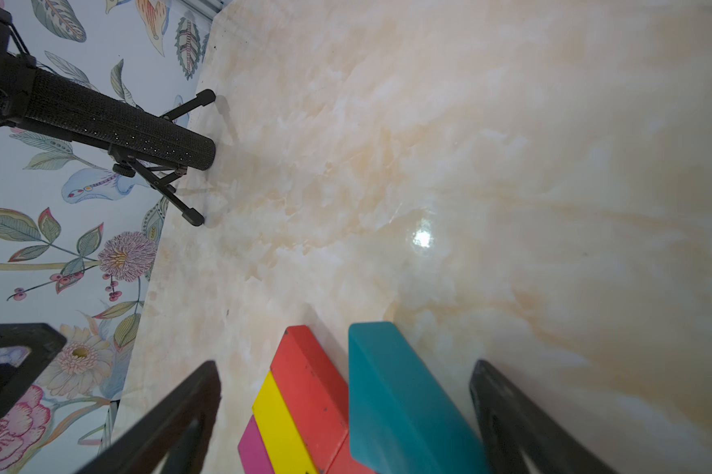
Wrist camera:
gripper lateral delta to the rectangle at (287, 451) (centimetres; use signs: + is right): -3.0
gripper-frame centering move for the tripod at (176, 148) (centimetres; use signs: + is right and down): -18.8, -2.5
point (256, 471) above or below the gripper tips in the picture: below
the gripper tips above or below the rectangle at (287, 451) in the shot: above
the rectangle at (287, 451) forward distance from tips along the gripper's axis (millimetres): 13
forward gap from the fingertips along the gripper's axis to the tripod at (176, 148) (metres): 0.239
